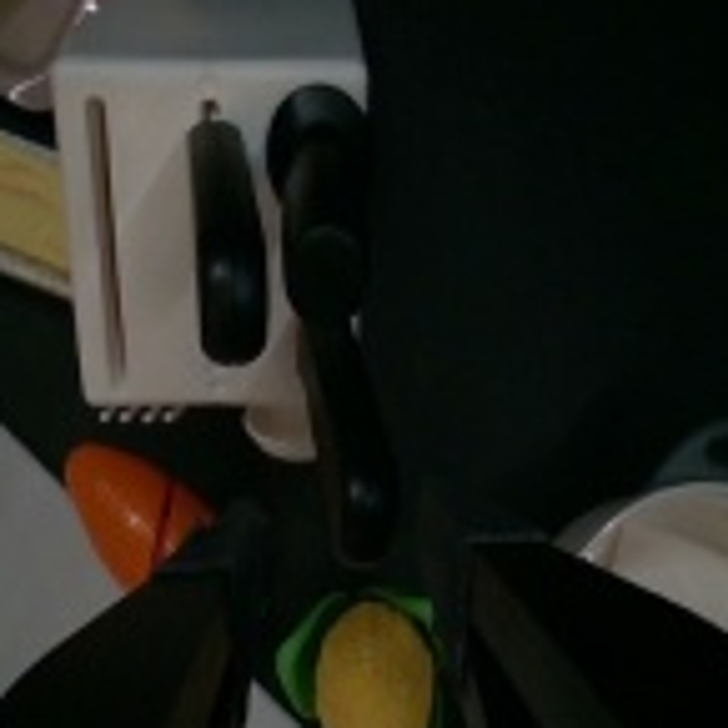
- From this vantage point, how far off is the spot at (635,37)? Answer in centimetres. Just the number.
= 32.9
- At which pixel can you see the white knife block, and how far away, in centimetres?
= (203,107), 18.7 cm
